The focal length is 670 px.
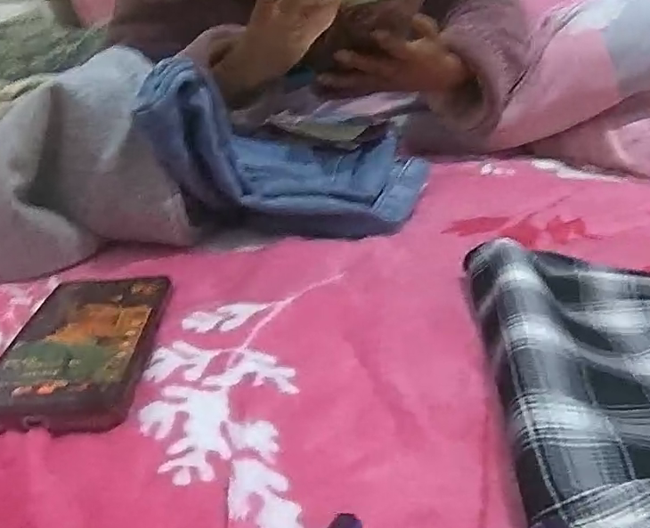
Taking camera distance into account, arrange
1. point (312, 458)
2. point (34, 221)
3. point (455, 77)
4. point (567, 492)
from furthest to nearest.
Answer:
point (455, 77), point (34, 221), point (312, 458), point (567, 492)

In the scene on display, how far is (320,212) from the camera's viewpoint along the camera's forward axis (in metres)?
0.476

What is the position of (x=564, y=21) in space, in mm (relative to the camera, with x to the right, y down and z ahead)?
(289, -319, 774)

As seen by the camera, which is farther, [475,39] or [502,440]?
[475,39]

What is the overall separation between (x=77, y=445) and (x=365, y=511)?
4.63 inches

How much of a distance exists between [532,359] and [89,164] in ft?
1.045

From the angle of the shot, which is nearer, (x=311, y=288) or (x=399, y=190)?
(x=311, y=288)

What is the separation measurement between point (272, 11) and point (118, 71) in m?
0.162

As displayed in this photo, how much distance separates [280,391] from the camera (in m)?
0.277

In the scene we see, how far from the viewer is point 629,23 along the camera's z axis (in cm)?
73.3

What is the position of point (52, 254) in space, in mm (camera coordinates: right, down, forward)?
(-186, -12, 428)

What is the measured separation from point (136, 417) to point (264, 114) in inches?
15.84

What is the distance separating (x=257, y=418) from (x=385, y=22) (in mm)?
462

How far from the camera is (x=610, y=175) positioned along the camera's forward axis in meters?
0.741

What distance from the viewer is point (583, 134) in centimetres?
77.5

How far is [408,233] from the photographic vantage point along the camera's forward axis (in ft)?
1.654

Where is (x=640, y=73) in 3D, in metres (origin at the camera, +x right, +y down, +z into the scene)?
(0.370, -0.246, 0.727)

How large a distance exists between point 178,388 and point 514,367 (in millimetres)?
141

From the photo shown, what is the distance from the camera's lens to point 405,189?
1.788 ft

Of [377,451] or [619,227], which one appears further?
[619,227]

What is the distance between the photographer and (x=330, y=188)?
0.495 m

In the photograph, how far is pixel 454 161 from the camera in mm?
744

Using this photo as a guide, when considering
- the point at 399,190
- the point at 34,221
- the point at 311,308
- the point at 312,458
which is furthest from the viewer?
the point at 399,190
